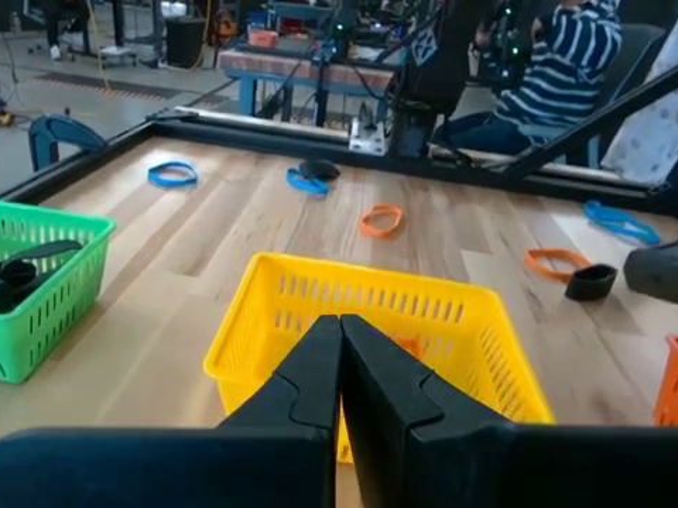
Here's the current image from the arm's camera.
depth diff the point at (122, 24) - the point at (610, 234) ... 4.26 m
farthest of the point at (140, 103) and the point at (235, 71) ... the point at (140, 103)
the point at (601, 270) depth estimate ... 0.43 m
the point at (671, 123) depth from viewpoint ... 2.98 m
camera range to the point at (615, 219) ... 0.58 m
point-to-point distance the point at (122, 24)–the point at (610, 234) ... 5.62 m
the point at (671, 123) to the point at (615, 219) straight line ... 3.04 m
